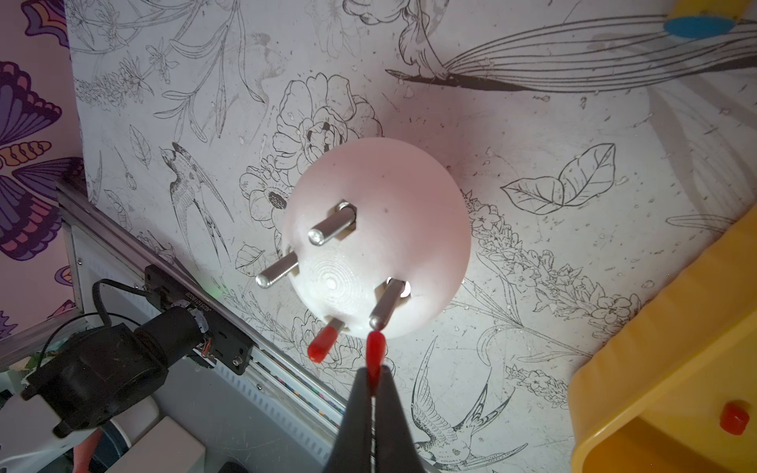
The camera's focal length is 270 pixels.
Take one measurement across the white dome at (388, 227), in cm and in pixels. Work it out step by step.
Actual span ≈ 10.1 cm
Edge pixels: (303, 303), (449, 174)
Span in pixels = √((449 − 303)² + (303 − 174)²) = 195 px
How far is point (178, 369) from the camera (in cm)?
47.7
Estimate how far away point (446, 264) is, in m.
0.13
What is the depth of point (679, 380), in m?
0.13
